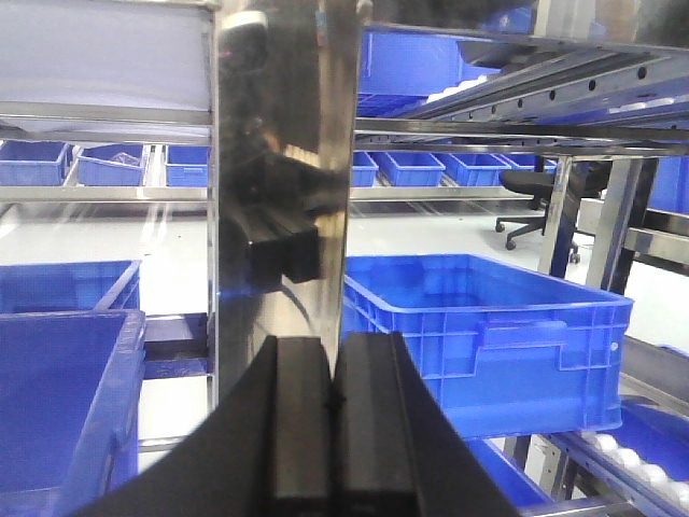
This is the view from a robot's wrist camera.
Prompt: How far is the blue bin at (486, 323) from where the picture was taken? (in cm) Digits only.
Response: 59.9

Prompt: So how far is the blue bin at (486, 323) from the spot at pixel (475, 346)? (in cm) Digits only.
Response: 3.0

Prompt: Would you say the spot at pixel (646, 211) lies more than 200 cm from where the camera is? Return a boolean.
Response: False

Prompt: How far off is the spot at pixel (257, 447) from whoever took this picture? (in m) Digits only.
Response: 0.078

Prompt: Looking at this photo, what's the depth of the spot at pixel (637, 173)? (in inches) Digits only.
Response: 37.4

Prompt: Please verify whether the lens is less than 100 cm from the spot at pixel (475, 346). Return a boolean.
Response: True

